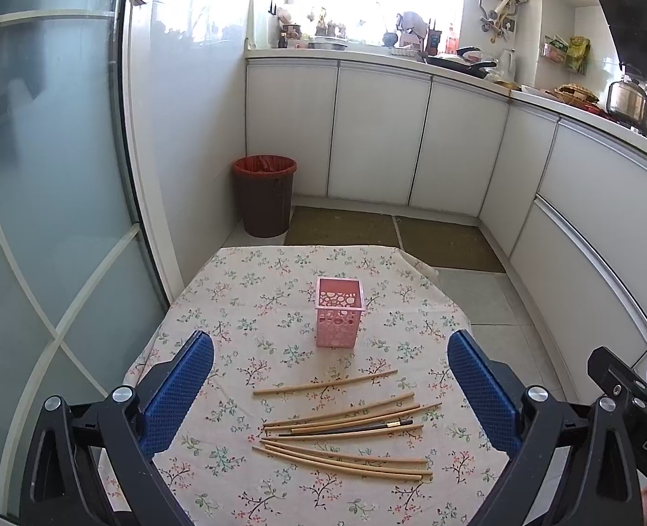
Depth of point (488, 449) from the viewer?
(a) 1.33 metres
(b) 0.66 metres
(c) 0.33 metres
(c)
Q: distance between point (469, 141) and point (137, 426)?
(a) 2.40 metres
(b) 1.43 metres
(b)
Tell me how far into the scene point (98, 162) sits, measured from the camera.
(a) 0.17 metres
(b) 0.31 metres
(b)
